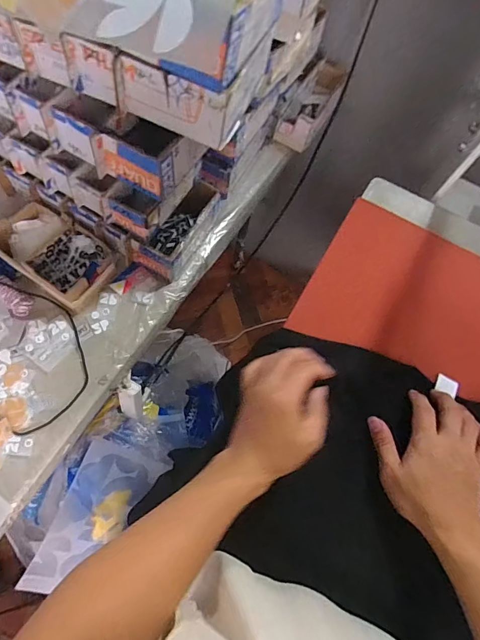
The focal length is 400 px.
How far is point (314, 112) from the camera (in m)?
0.741
